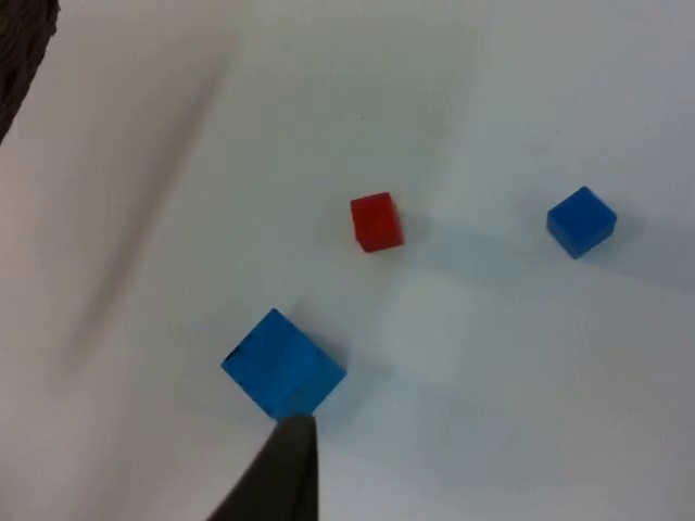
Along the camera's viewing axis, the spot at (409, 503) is 0.399 meters out.
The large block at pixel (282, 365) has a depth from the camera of 0.398 meters.
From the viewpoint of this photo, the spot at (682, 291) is 0.401 meters away.
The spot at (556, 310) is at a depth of 0.416 meters.
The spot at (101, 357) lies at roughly 0.492 meters from the camera.
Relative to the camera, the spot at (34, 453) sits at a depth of 0.479 meters.
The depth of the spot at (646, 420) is 0.380 meters.
